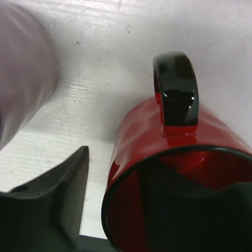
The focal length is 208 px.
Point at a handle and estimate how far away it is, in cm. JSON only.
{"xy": [176, 89], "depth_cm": 8.2}
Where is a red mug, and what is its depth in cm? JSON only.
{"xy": [139, 130], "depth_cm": 11.2}
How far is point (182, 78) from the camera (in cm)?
8.2
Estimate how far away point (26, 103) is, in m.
0.105
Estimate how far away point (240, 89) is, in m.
0.154
